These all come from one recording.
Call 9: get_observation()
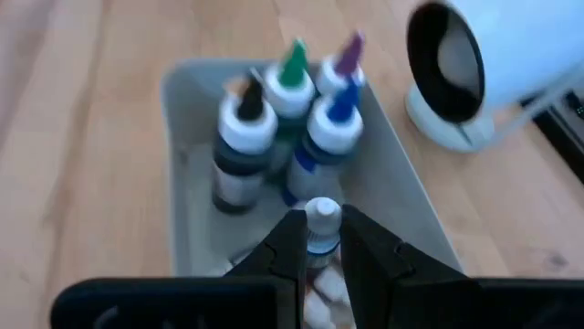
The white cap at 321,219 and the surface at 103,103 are 24 cm apart.
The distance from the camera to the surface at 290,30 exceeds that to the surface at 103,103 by 11 cm.
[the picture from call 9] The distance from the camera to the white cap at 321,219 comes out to 10 cm.
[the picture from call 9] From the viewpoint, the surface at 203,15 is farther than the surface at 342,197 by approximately 10 cm.
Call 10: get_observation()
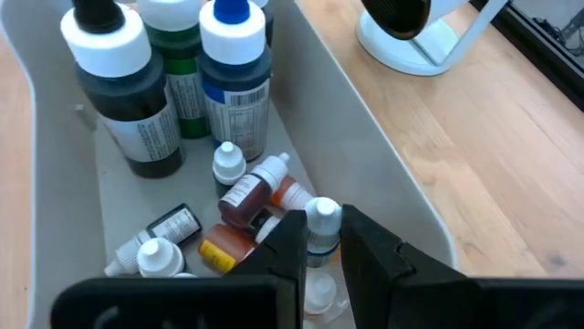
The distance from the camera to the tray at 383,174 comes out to 13 cm.
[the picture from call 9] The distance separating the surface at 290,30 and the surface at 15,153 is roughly 29 cm.
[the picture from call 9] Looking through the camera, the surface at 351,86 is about 16 cm away.
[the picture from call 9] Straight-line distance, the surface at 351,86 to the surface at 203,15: 26 cm.
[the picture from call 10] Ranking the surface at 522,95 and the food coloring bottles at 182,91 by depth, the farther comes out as the surface at 522,95.
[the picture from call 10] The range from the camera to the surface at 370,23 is 29 cm.
